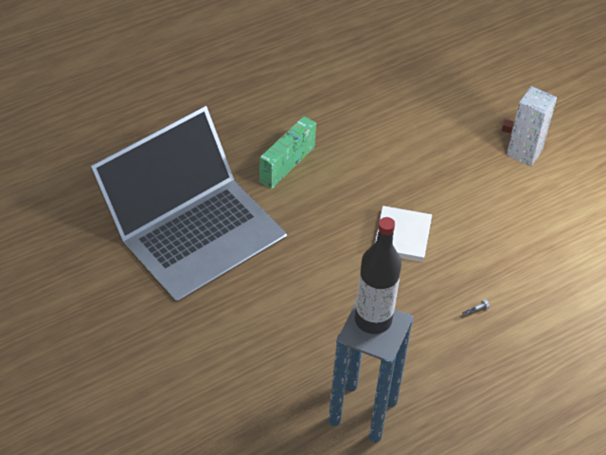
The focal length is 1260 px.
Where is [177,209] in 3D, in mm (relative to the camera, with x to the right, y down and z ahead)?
(-306, -43, 3085)

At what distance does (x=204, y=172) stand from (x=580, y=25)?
122.1 centimetres

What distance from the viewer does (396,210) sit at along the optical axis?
10.175ft

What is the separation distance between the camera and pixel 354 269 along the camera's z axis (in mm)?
3008

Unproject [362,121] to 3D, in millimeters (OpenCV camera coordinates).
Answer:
(155, -277, 3318)

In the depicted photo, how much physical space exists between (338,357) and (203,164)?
77.2 cm

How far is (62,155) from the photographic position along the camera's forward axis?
320.0 cm

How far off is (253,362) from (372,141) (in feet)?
2.445

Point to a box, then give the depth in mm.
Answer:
(409, 232), 3059 mm

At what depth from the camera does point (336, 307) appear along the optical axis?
9.633 ft

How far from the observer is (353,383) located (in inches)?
109.00

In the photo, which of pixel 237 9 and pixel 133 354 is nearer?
pixel 133 354

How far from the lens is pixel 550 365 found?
2.859 metres

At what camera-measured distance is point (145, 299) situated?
9.612 ft

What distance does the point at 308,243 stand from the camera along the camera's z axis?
120.22 inches

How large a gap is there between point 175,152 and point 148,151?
0.073 metres

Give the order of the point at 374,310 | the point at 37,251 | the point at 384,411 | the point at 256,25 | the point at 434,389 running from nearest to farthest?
the point at 374,310, the point at 384,411, the point at 434,389, the point at 37,251, the point at 256,25

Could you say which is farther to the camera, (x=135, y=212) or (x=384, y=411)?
(x=135, y=212)
